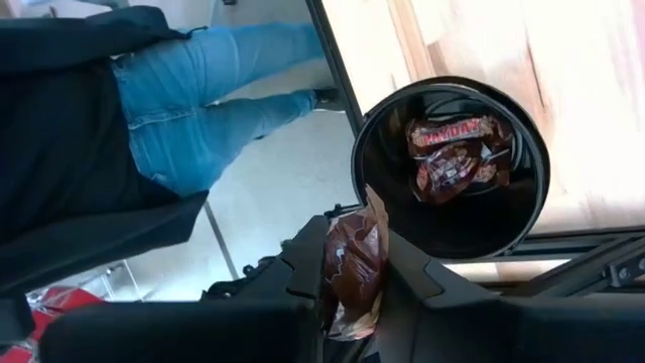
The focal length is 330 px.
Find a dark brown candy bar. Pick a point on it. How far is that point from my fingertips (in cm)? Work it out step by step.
Where the fingertips would meet: at (352, 235), depth ≈ 10.9 cm
Dark brown candy bar: at (448, 169), depth ≈ 31.3 cm
Ahead = object depth - fingertip depth = 31.3 - 10.9 = 20.4 cm
Right of the fingertips ≈ 11.2 cm
Down from the fingertips ≈ -2.7 cm
Distance = sqrt(ahead^2 + right^2 + down^2) = sqrt(20.4^2 + 11.2^2 + (-2.7)^2) = 23.4 cm
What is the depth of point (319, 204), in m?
1.576
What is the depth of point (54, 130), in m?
0.603
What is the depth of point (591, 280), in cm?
25.5
